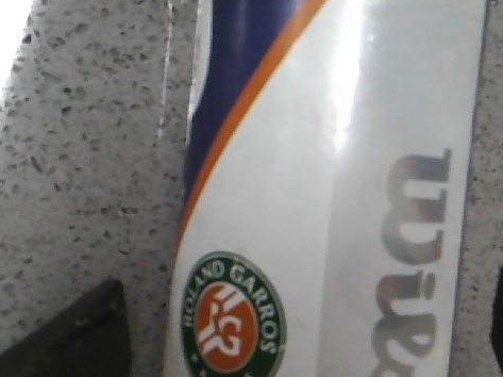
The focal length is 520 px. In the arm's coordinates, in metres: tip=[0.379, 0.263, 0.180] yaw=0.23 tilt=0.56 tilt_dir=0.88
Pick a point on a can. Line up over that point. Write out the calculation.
Can: at (337, 58)
Spot straight below the gripper: (315, 312)
Gap right in the picture ≈ -0.003 m
Gap up in the picture ≈ 0.053 m
Picture right, in the arm's axes = (cos(yaw), sin(yaw)) = (cos(0.23), sin(0.23)) = (0.974, 0.228)
Picture up, in the arm's axes = (-sin(yaw), cos(yaw)) = (-0.228, 0.974)
Move = gap right × picture right + gap up × picture up = -0.003 × (0.974, 0.228) + 0.053 × (-0.228, 0.974) = (-0.015, 0.051) m
Goal = tip + move = (0.379, 0.263) + (-0.015, 0.051) = (0.364, 0.314) m
Distance to move = √((-0.015)² + 0.051²) = 0.053 m
Already lined up (within 0.02 m)? 0.053 ≥ 0.02, so no
